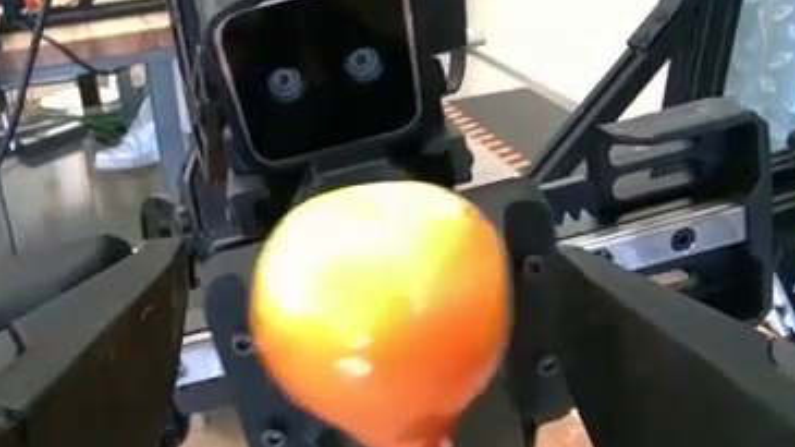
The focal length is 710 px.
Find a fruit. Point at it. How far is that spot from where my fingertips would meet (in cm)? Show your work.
Where the fingertips would meet: pixel (375, 288), depth ≈ 11.0 cm
Fruit: pixel (380, 282), depth ≈ 8.6 cm
Ahead = object depth - fingertip depth = 8.6 - 11.0 = -2.4 cm
Right of the fingertips ≈ -0.2 cm
Down from the fingertips ≈ -0.5 cm
Distance = sqrt(ahead^2 + right^2 + down^2) = sqrt((-2.4)^2 + (-0.2)^2 + (-0.5)^2) = 2.5 cm
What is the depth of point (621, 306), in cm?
8.5
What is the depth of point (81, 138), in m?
2.480
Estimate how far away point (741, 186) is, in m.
0.165
